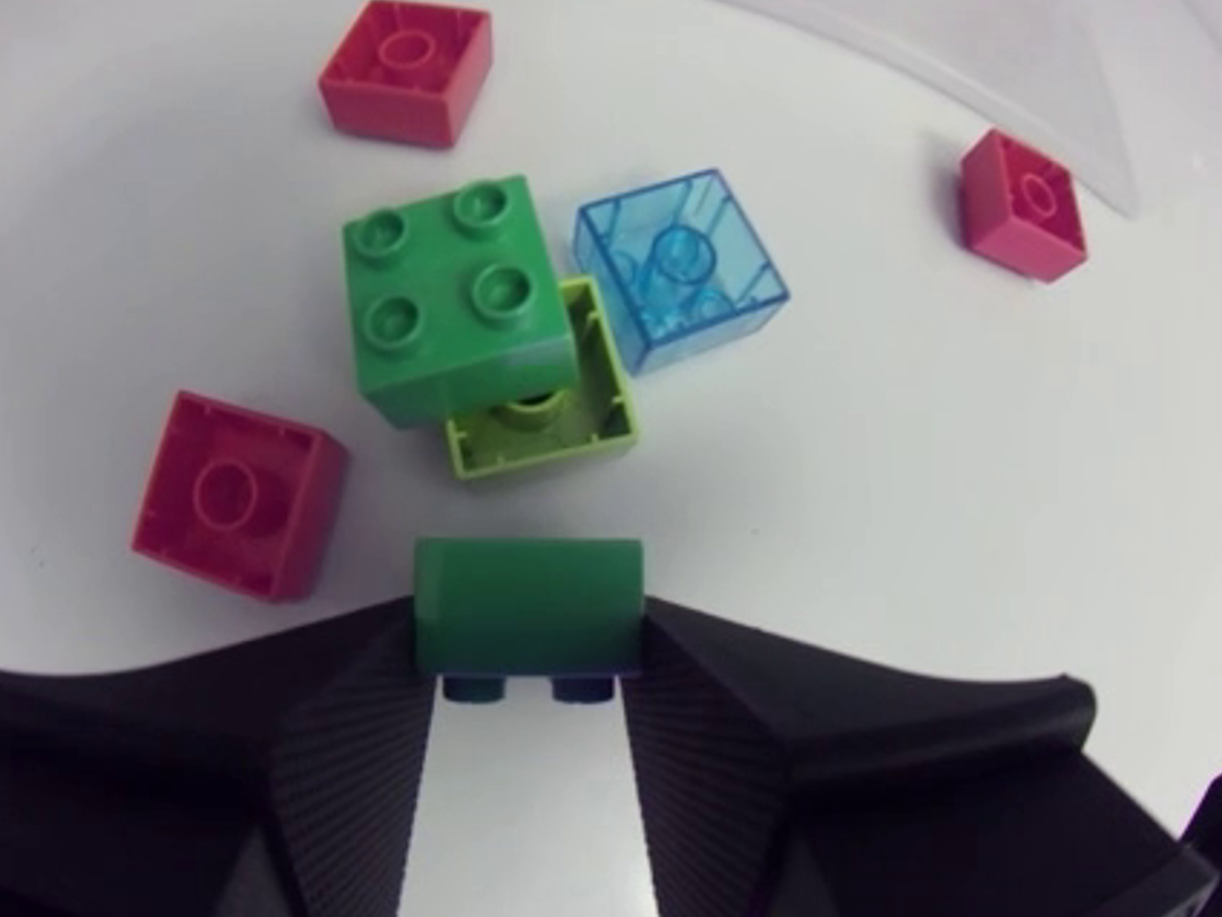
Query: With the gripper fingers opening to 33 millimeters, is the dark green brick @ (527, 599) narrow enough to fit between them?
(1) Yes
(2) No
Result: (1) Yes
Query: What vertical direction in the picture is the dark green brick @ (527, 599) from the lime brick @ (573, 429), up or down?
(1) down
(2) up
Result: (1) down
